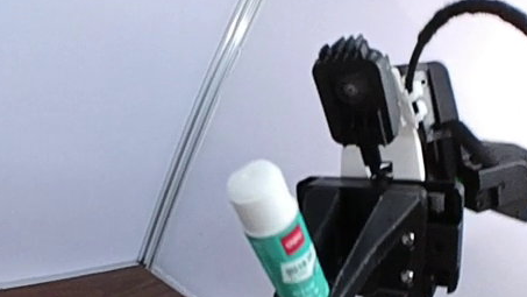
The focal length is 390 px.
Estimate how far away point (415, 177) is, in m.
0.20
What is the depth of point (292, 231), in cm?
11.8
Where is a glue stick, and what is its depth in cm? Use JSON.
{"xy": [268, 211], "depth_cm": 11.2}
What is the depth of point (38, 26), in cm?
44.2
